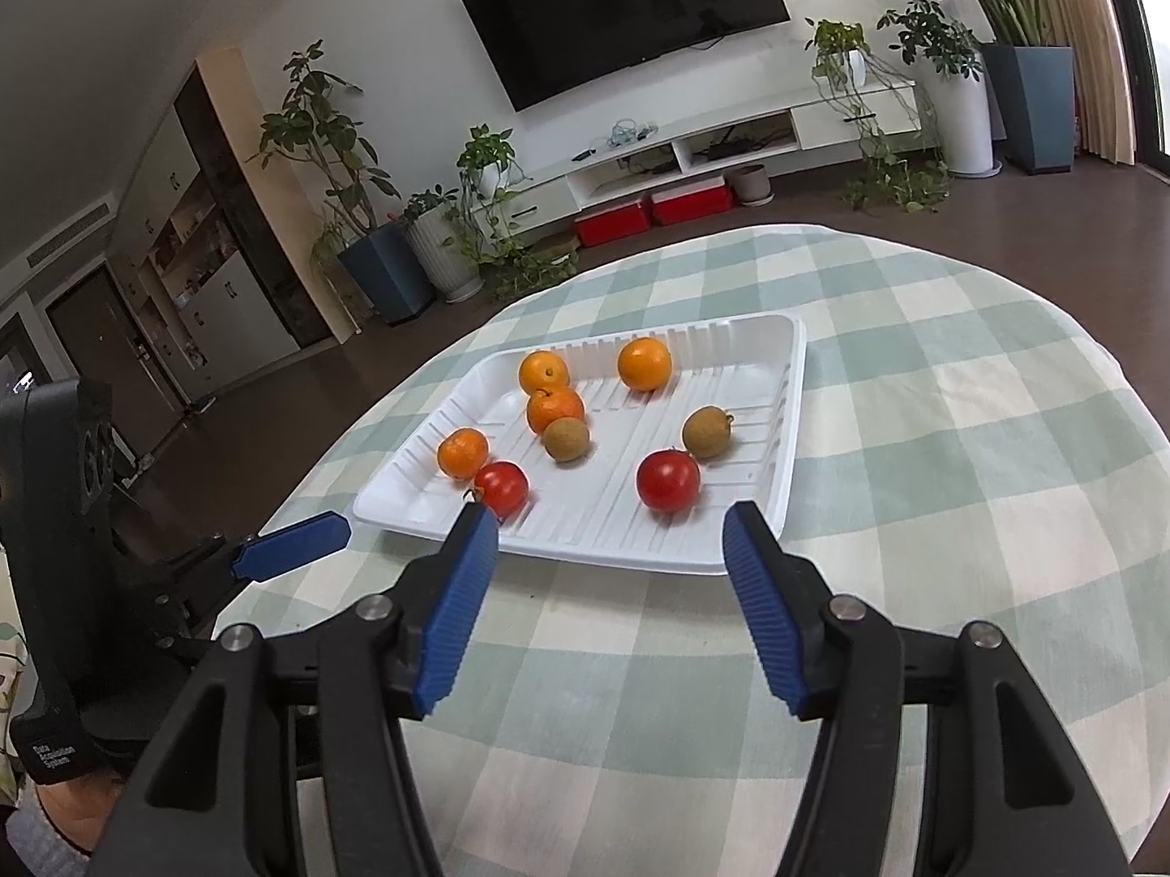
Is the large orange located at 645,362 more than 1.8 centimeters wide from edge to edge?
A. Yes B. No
A.
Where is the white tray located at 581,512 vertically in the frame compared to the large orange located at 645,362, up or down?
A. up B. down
B.
